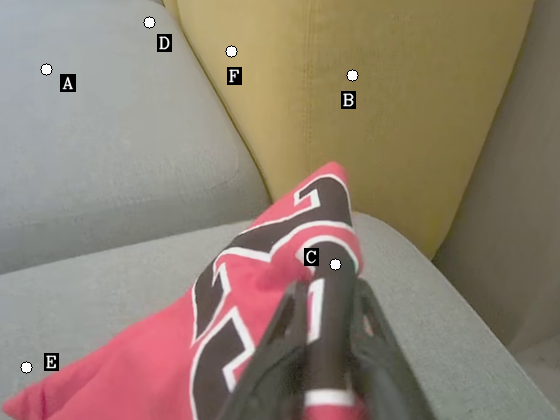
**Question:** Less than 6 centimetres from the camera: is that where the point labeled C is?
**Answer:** no

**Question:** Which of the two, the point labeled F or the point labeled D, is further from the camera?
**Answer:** the point labeled D

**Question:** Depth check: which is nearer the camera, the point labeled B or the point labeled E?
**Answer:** the point labeled E

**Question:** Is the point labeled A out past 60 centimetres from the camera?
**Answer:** yes

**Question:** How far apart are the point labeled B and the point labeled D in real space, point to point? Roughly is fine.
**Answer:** 81 centimetres

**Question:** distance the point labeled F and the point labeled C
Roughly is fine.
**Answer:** 60 centimetres

